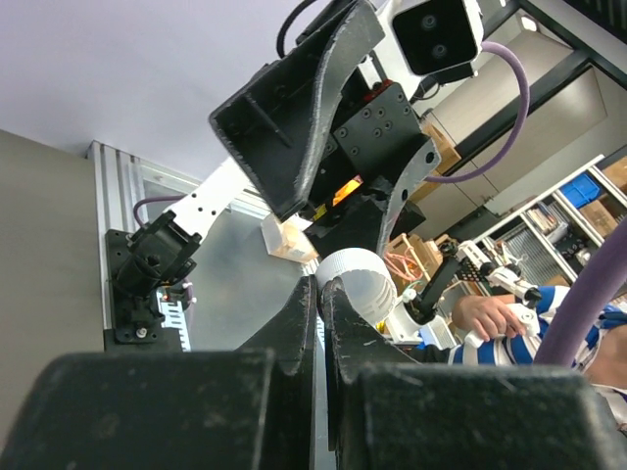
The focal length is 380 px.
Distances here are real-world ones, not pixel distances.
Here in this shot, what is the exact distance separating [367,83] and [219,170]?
0.383 metres

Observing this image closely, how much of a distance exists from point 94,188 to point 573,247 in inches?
146.39

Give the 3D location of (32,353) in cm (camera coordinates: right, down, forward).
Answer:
(-33.4, 13.8, 44.2)

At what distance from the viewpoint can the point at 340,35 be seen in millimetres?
178

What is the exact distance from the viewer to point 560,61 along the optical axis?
364.1cm

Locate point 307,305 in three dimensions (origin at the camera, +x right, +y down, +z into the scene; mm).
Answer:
(-3, 20, 112)

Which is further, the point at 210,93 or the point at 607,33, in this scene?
the point at 607,33

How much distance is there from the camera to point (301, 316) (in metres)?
0.101

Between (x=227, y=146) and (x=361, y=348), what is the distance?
0.444 feet

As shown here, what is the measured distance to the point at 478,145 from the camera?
389.9 centimetres

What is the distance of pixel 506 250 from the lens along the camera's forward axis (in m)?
3.686

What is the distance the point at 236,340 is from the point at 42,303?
306 millimetres

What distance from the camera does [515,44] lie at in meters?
4.121

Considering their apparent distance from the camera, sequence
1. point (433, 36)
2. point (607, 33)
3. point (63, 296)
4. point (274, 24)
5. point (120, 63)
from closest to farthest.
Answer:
1. point (433, 36)
2. point (63, 296)
3. point (120, 63)
4. point (274, 24)
5. point (607, 33)

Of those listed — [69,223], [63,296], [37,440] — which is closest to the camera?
[37,440]

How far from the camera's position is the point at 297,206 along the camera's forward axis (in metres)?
0.144

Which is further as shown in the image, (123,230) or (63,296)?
(123,230)

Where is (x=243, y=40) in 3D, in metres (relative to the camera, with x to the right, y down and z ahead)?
(-0.134, -0.348, 0.678)

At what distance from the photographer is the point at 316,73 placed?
173 millimetres

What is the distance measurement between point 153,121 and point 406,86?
24.98 inches

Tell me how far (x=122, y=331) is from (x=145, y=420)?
575 mm

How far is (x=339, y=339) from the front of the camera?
0.083 meters

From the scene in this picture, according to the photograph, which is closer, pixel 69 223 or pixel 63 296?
pixel 63 296
